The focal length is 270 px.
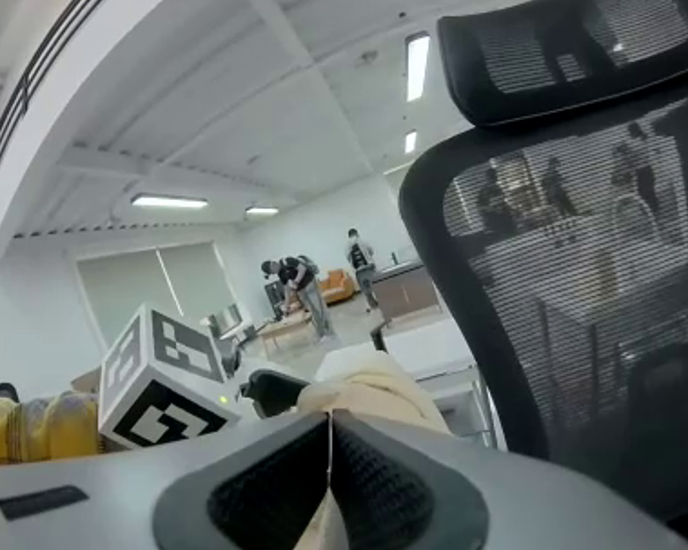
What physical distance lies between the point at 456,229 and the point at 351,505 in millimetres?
234

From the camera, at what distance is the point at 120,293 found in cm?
323.8

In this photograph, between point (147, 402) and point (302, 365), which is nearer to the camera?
point (147, 402)

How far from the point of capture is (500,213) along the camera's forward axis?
23.3cm

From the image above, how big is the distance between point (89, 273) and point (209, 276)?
1.959 meters

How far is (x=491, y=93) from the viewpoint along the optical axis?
0.205 meters

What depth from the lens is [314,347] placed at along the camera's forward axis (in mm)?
3777

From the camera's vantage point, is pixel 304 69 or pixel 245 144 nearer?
pixel 304 69

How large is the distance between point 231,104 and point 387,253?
335.8cm

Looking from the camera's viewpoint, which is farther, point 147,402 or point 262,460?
point 147,402

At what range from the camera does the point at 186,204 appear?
2.992 m

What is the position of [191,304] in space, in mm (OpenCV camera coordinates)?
(-2504, 482, 4131)

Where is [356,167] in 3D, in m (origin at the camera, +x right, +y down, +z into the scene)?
(0.224, -1.830, 4.501)

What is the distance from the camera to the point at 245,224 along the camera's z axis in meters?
5.075

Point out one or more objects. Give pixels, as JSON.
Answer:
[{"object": "clothing", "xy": [376, 392]}, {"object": "office chair", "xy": [639, 320]}]

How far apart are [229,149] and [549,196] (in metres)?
3.415

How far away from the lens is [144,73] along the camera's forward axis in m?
1.334

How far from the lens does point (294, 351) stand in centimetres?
393.3
